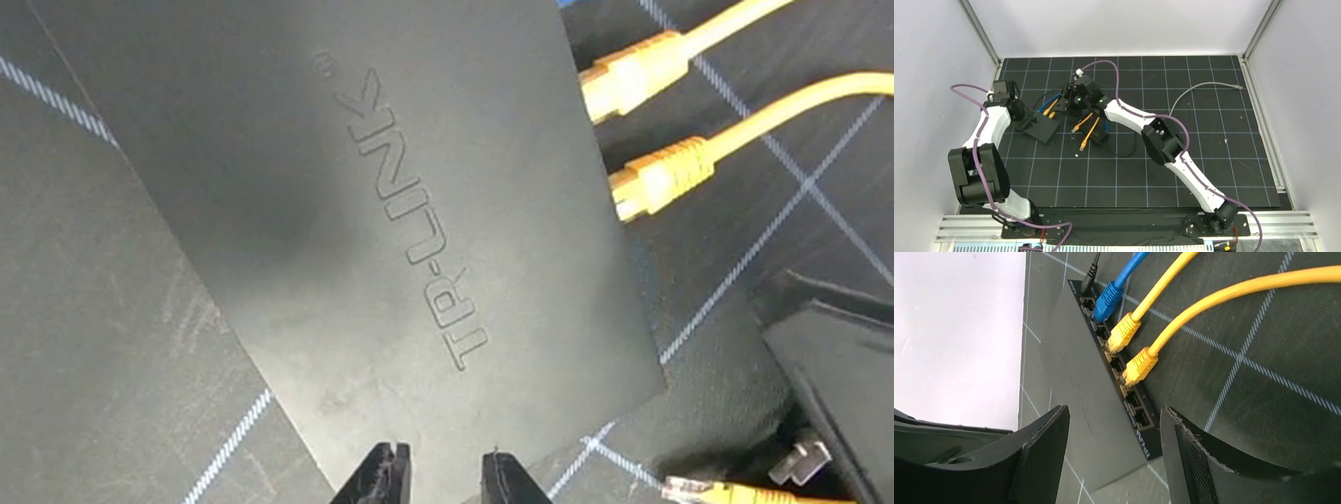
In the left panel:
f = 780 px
1. Estimate depth: the loose yellow plug located at (736, 493). Round it. Reply in plain English.
The loose yellow plug located at (736, 493) has a depth from the camera of 27 cm.
2. Along the viewing direction, how far away is the switch located at (359, 185)? Round it. Reply in plain English.
The distance between the lens and the switch located at (359, 185) is 18 cm.
3. side-to-side offset of the loose yellow plug located at (736, 493) from fingertips
Round it. Reply in plain English.
I need to move sideways to line up with the loose yellow plug located at (736, 493), and the move is 10 cm right.
4. Left or right of the claw is the switch located at (359, 185)? Reply in plain English.
Measured against the claw, the switch located at (359, 185) lies left.
